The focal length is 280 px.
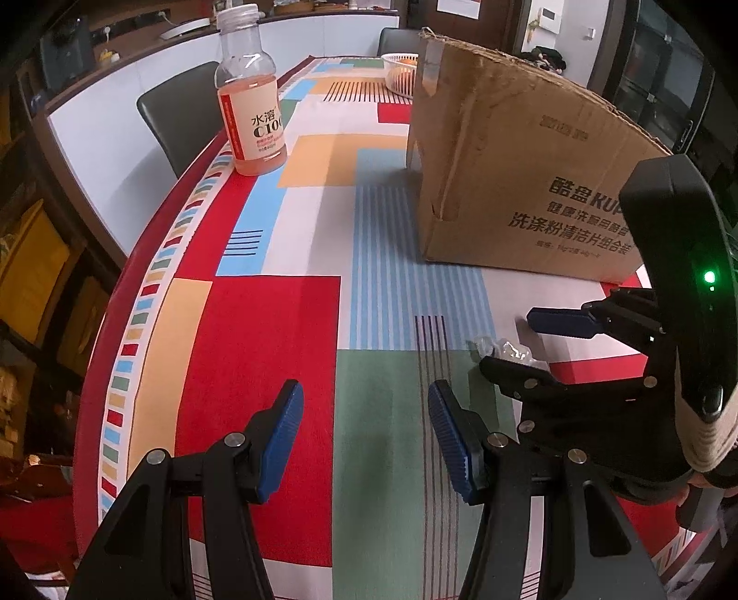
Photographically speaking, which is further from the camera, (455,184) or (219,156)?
(219,156)

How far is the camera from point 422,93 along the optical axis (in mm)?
166

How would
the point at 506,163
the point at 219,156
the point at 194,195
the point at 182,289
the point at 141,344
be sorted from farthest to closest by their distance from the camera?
the point at 219,156 > the point at 194,195 > the point at 182,289 > the point at 141,344 > the point at 506,163

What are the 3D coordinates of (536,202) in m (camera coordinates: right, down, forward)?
(0.106, -0.070, 0.144)

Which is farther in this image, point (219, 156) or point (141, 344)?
point (219, 156)

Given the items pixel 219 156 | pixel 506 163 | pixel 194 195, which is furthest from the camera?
pixel 219 156

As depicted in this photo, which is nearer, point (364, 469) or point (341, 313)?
point (364, 469)

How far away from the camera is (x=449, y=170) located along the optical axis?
0.136m

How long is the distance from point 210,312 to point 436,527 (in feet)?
0.662

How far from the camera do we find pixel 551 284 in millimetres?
206

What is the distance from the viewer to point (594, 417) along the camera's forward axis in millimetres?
82

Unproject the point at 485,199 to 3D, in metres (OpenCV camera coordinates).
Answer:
(0.071, -0.068, 0.149)

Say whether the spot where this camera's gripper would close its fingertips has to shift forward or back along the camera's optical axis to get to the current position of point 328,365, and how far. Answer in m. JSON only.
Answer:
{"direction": "forward", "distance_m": 0.038}

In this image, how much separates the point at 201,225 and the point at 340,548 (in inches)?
10.89

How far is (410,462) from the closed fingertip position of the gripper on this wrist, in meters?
0.055

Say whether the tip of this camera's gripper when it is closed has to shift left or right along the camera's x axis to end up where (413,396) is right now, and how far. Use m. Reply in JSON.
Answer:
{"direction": "right", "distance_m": 0.028}

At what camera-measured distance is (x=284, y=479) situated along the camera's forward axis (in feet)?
0.438

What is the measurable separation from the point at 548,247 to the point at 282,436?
210 millimetres

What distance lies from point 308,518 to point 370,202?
247 mm

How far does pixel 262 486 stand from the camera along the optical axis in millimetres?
64

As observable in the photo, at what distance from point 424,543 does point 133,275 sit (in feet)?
1.002

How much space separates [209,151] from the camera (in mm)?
310

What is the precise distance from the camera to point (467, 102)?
100mm

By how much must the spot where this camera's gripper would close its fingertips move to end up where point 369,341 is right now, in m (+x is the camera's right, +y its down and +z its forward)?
(0.002, -0.018, 0.047)

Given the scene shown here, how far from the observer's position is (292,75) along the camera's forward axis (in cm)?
54.3

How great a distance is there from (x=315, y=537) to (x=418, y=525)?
0.185 feet

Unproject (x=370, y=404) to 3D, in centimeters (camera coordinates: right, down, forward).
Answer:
(0.2, 5.2, 15.8)
